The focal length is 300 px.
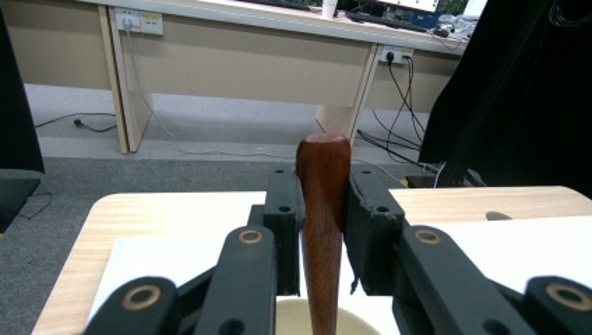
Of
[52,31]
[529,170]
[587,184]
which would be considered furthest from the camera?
[529,170]

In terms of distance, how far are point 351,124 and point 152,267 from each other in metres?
1.61

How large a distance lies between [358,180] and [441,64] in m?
1.81

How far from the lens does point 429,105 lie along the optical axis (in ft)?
5.79

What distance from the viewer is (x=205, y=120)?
2.00 m

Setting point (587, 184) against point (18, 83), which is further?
point (587, 184)

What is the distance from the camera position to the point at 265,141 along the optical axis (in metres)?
1.90

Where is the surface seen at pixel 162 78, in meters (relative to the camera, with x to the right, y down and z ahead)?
(-0.610, -0.411, 1.387)

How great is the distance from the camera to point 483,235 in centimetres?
38.2

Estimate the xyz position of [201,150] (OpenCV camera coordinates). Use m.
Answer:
(-0.524, -0.101, 1.700)

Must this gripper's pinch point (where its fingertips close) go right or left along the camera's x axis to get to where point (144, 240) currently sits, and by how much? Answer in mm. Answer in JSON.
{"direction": "left", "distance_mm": 156}

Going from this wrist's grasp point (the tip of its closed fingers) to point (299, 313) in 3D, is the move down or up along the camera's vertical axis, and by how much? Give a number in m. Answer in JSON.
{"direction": "down", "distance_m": 0.084}

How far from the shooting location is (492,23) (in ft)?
3.98

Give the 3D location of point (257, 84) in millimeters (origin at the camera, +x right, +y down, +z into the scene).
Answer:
(-186, -415, 1502)

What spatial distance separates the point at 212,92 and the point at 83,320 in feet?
4.43

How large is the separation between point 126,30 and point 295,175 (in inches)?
57.05

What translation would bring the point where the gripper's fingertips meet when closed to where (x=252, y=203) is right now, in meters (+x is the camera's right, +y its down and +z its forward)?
(-0.065, 0.038, 0.277)

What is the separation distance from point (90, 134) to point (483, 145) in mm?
2043

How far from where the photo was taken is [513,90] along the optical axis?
1.30 m

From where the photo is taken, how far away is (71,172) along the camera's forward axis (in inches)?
52.96

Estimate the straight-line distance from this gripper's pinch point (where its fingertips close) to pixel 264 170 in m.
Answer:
1.52

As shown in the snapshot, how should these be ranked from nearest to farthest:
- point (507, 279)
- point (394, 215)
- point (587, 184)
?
1. point (394, 215)
2. point (507, 279)
3. point (587, 184)

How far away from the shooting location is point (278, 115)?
7.456ft

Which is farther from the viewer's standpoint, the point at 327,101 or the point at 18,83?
the point at 327,101

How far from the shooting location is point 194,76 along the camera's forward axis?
1.41 m

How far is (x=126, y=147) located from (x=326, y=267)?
168.8 centimetres

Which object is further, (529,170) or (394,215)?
(529,170)
